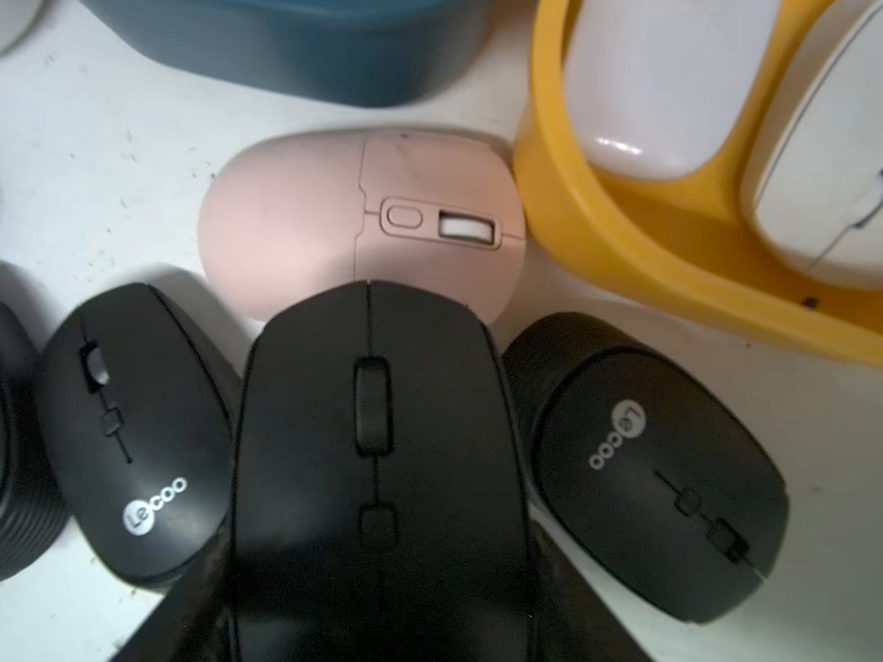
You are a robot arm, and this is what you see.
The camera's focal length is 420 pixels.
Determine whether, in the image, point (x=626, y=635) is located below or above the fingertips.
Below.

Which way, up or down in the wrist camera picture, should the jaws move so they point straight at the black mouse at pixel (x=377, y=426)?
Up.

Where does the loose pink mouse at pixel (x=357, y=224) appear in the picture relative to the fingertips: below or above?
Above.

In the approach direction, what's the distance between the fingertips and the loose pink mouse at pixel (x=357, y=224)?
52 millimeters.

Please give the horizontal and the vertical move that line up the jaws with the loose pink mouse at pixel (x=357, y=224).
Left: 8 millimeters, up: 53 millimeters.

